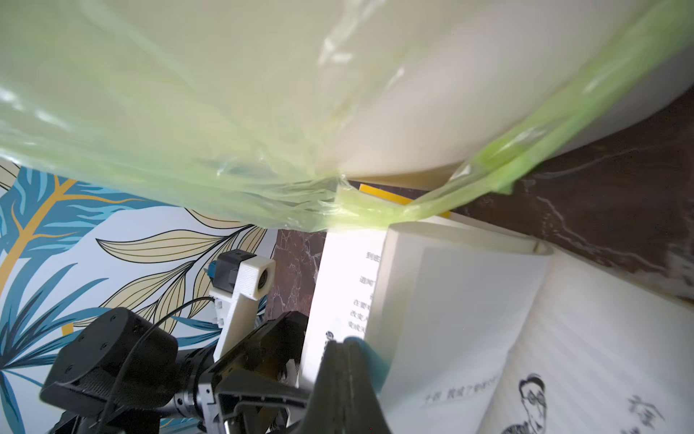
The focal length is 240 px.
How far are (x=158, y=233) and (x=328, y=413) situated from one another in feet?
1.99

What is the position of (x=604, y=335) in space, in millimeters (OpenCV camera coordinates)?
(135, 58, 125)

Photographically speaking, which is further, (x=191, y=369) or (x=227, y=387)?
(x=191, y=369)

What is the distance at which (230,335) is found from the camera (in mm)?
212

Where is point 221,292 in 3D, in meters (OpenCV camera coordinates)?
(-0.105, 0.065, 0.214)

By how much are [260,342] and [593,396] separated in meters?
0.23

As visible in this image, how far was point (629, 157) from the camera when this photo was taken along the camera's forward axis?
133 mm

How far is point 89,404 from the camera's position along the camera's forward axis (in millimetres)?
190

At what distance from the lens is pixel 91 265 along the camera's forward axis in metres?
0.48

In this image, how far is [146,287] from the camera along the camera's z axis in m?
0.54

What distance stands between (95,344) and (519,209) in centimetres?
33.8

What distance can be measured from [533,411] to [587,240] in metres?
0.10

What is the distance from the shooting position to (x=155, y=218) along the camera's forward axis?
0.52 metres

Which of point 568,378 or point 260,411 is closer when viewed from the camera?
point 568,378

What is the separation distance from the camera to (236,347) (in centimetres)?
21.8

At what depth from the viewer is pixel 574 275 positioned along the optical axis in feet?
0.44

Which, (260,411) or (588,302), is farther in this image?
(260,411)

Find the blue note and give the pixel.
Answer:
[371, 364]
